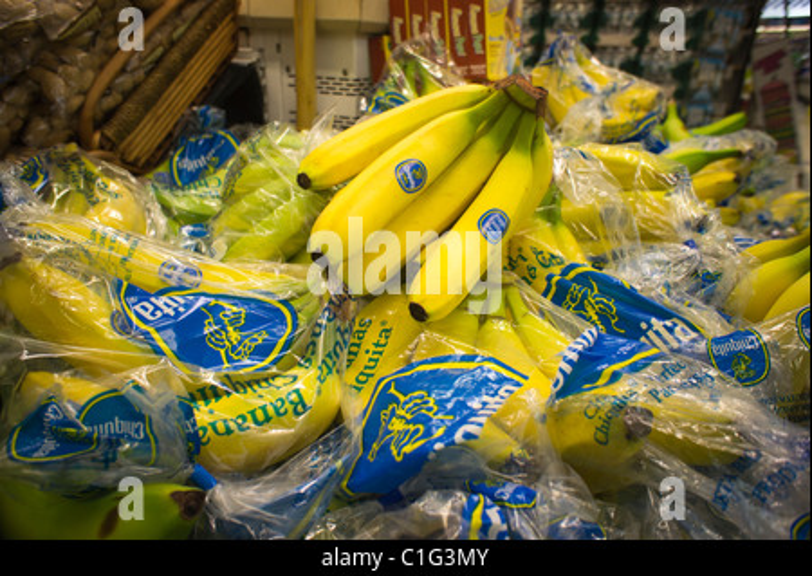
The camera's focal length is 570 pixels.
Find the true width of the banana @ (145,259). A rough figure will do.
=> Approximately 32 millimeters
how long the banana @ (145,259) in real life
A rough figure will do.
=> Approximately 206 millimeters
Which is closer to the camera if you compare the banana @ (145,259) and the clear plastic bag @ (266,197)?
=> The banana
Which is nearest the camera out of the bunch of yellow bananas @ (430,192) and the blue and yellow label @ (424,418)?
=> The blue and yellow label
